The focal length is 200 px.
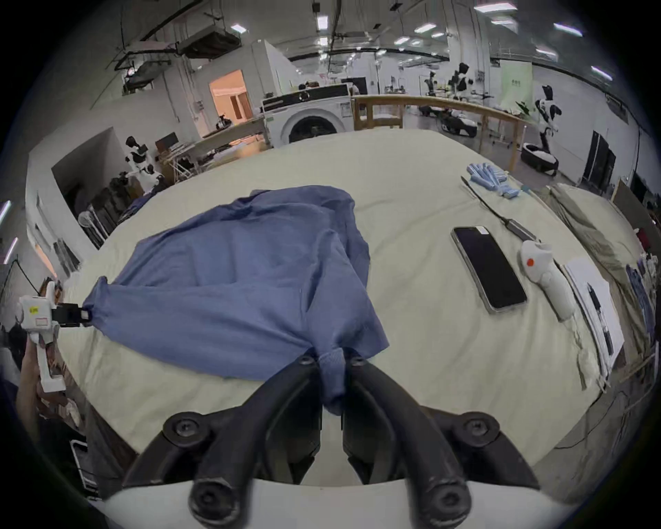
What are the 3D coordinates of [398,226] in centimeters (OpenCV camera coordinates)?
(10.4, -5.9, 28.5)

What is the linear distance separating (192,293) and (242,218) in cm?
20.5

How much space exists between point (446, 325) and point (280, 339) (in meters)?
0.162

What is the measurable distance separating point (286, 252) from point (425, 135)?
84.4cm

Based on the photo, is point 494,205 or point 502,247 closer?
point 502,247

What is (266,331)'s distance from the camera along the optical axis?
144 millimetres

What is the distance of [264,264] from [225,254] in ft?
0.277

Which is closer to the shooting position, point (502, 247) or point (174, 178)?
point (502, 247)

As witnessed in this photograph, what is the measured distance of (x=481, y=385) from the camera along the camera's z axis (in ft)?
0.407

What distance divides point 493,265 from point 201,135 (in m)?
6.627

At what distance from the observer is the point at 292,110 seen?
1.007 metres

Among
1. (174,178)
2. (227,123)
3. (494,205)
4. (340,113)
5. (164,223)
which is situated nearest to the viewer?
(494,205)

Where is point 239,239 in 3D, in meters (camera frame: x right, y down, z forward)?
(-0.148, -0.041, 0.294)

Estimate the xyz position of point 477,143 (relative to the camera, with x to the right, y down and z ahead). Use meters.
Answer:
(2.591, -2.138, 2.352)

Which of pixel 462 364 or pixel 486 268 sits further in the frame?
pixel 486 268

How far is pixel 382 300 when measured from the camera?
207mm

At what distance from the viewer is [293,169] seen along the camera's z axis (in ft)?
1.732

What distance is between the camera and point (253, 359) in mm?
137

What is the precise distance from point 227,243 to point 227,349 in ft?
0.671

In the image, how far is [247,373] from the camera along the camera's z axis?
0.437 feet

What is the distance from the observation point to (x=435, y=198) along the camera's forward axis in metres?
0.325

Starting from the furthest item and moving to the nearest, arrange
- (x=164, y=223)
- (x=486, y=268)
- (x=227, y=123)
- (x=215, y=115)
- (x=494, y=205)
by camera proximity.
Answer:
(x=215, y=115) > (x=227, y=123) > (x=164, y=223) > (x=494, y=205) > (x=486, y=268)

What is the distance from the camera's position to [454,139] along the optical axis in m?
2.498
